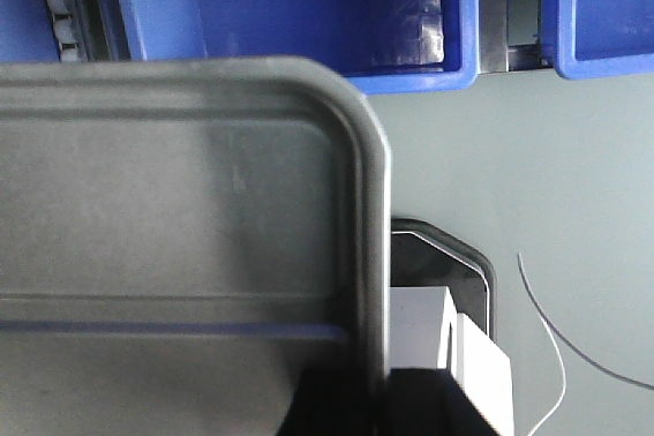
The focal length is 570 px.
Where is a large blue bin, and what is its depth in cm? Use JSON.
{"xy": [393, 43], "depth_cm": 74.1}
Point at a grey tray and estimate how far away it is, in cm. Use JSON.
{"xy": [196, 207], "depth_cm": 11.8}
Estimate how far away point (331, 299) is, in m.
0.123
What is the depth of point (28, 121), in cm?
11.9
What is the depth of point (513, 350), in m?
1.104
